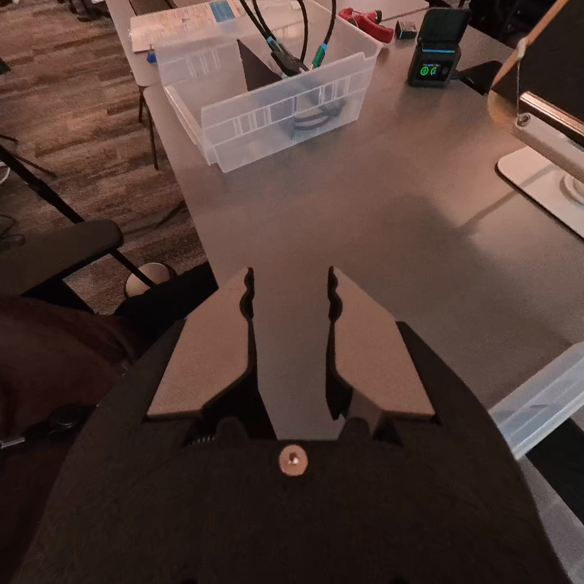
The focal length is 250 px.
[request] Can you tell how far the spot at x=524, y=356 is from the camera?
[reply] 26.2 cm
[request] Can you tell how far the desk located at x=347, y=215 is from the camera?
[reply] 35.3 cm
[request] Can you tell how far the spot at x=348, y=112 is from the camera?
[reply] 42.1 cm
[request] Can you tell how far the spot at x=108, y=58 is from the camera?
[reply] 215.7 cm
